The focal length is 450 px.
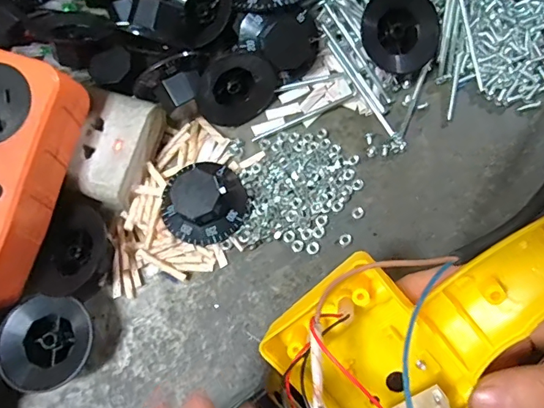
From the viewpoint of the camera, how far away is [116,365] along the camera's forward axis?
0.26m

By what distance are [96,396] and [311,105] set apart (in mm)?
208

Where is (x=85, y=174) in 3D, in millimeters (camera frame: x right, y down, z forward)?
(-104, -17, 268)

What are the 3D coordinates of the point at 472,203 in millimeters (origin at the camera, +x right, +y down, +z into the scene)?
(119, 0, 257)

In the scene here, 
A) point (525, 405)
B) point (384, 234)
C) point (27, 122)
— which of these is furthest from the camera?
point (384, 234)

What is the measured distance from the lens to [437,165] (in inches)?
10.46

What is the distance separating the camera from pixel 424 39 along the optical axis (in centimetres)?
25.9

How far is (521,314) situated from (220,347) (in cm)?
15.6

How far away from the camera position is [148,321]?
0.27m

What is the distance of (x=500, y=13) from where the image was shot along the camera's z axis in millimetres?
271

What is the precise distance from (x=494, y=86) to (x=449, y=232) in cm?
9.8

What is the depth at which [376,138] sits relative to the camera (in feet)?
0.90

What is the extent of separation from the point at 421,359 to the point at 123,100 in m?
0.21

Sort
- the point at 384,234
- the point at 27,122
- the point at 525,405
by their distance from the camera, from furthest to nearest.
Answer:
1. the point at 384,234
2. the point at 27,122
3. the point at 525,405

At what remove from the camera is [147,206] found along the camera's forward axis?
27.3cm

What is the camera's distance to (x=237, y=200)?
26.7 cm

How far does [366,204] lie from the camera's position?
26.4cm

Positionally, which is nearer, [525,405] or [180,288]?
[525,405]

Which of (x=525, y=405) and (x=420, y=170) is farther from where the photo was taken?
(x=420, y=170)

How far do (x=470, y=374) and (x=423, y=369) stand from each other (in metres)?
0.02

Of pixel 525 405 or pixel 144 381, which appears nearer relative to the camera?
pixel 525 405

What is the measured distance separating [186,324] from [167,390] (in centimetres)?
3.5

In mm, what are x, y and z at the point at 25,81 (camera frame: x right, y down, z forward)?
(-122, -61, 238)
